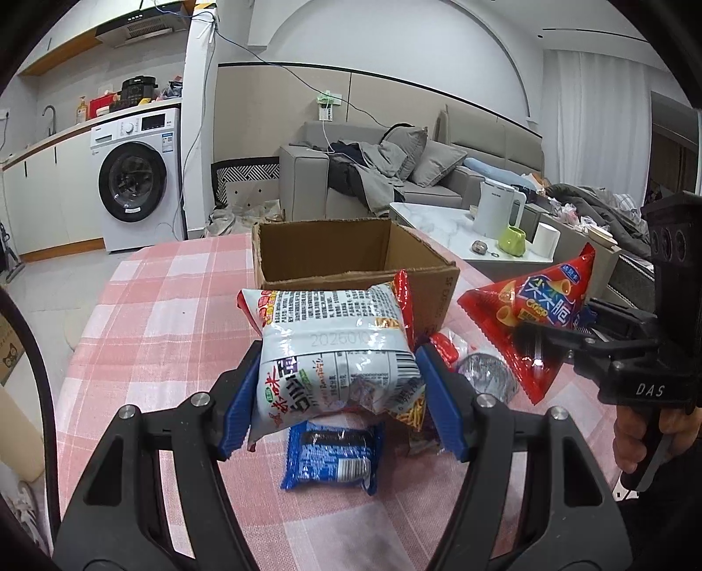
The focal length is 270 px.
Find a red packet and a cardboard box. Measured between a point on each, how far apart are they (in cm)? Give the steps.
Red packet: pixel (549, 296), depth ≈ 18.5 cm
Cardboard box: pixel (318, 254), depth ≈ 52.7 cm
Difference in the image plane ≈ 23.6 cm
Depth difference = 52.7 − 18.5 = 34.2 cm
Distance = √(difference in the image plane² + depth difference²) = √(23.6² + 34.2²) = 41.6 cm
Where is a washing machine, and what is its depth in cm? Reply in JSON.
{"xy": [135, 151], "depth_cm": 146.2}
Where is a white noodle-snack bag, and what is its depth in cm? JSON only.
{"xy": [334, 349], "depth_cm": 11.0}
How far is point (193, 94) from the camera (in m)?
1.495
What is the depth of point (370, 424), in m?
0.292
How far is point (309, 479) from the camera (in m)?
0.222
